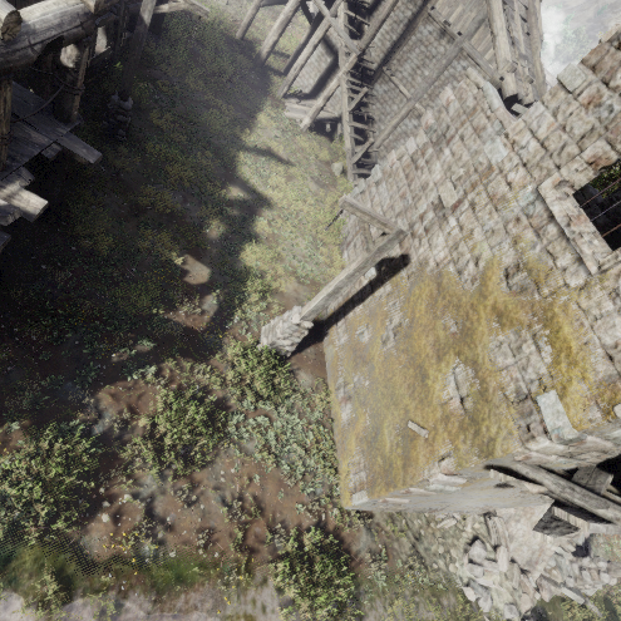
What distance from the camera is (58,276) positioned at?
361 inches

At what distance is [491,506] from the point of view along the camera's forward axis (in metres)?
10.2

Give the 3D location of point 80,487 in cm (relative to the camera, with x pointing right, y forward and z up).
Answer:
(-418, 735, -320)

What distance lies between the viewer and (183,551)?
7.46m

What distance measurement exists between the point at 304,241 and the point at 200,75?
374 inches

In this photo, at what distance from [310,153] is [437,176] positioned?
356 inches

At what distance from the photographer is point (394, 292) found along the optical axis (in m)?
9.98

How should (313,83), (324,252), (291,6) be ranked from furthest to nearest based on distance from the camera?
1. (313,83)
2. (291,6)
3. (324,252)

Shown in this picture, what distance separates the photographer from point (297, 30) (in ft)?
87.3

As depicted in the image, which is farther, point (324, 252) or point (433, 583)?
point (324, 252)

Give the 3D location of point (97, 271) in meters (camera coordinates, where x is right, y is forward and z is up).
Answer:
(-5.24, 9.75, 0.97)

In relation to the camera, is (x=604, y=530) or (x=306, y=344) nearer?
(x=604, y=530)

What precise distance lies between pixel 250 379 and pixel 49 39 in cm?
783

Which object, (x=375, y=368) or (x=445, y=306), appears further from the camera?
(x=375, y=368)

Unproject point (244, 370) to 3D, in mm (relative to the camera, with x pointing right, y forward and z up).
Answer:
(-1688, 10167, -1501)

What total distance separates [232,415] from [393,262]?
18.0 feet

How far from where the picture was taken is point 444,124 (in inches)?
482

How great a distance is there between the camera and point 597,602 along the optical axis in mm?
11572

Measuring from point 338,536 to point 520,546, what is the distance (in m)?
5.14

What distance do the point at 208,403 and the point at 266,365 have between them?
1.69 metres

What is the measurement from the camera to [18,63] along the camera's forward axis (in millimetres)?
5663

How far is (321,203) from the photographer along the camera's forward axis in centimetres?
1725

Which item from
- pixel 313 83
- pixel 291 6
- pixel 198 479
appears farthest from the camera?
pixel 313 83
